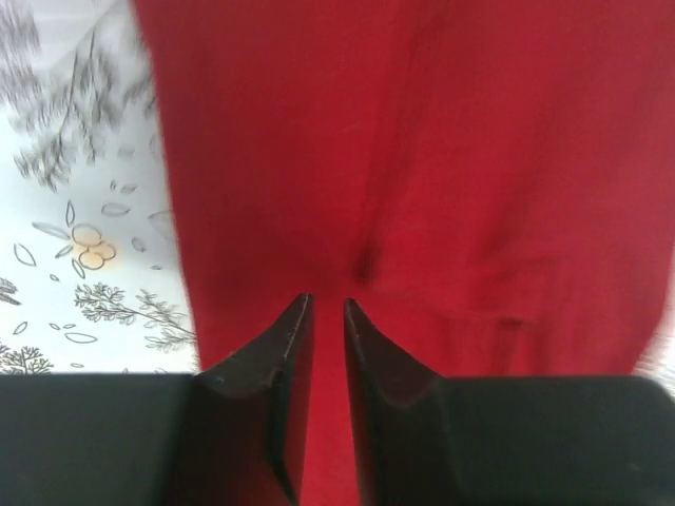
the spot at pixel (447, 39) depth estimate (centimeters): 13.7
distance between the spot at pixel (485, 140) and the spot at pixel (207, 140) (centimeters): 10.2
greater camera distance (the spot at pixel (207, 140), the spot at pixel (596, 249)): spot at pixel (596, 249)
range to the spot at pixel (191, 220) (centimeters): 15.2
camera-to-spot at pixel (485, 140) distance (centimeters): 15.6
